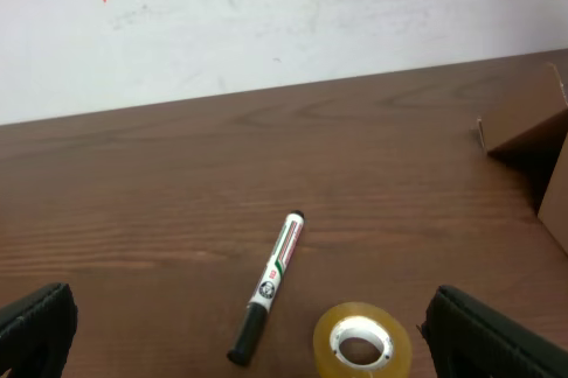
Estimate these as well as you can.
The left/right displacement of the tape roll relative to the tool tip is 0.066 meters to the right.
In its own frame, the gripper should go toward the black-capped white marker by 0.009 meters to the right and 0.124 meters down.
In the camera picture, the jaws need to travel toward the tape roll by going down.
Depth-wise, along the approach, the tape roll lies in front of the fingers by 0.098 meters.
